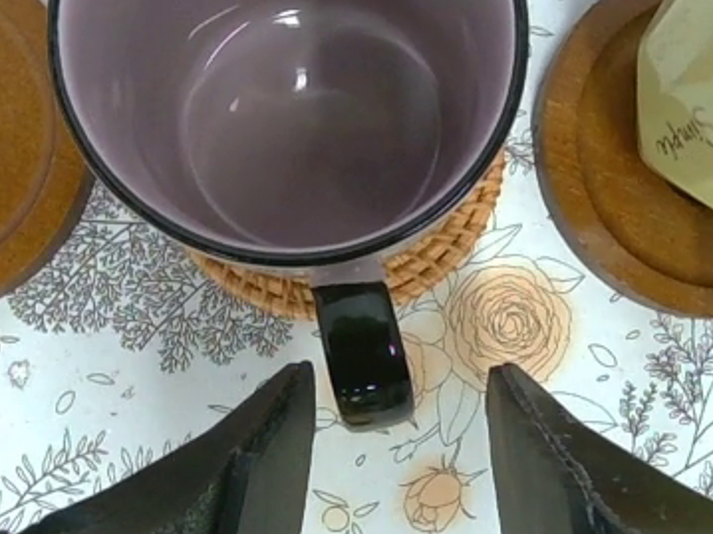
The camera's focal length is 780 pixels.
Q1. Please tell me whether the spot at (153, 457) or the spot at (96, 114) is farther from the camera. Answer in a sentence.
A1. The spot at (153, 457) is more distant.

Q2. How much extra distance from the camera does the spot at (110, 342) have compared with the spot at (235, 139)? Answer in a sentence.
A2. It's 3.4 cm farther away.

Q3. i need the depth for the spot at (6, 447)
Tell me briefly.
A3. 23.0 cm, roughly.

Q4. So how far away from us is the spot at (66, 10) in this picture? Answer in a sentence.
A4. I'd say 14.3 cm.

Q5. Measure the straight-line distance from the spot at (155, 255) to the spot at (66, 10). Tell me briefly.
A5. Close to 10.1 cm.

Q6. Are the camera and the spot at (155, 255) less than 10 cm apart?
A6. No.

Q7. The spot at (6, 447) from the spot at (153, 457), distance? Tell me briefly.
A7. Looks like 4.3 cm.

